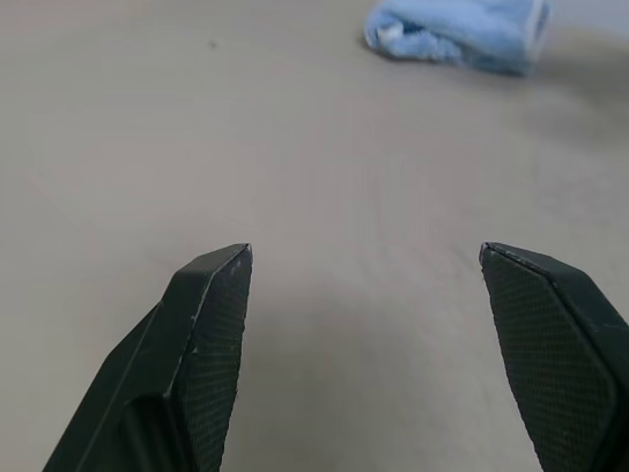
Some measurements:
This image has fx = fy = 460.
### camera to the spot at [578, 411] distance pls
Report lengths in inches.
That's 2.6 inches.

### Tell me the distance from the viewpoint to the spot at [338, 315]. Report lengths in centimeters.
About 18.5 centimeters from the camera.

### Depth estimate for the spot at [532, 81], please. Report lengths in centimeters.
Roughly 36.6 centimeters from the viewpoint.

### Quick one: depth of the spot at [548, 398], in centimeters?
7.3 centimeters.

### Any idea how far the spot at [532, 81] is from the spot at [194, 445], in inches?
15.5 inches or so.

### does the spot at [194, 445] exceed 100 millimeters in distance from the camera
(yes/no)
no

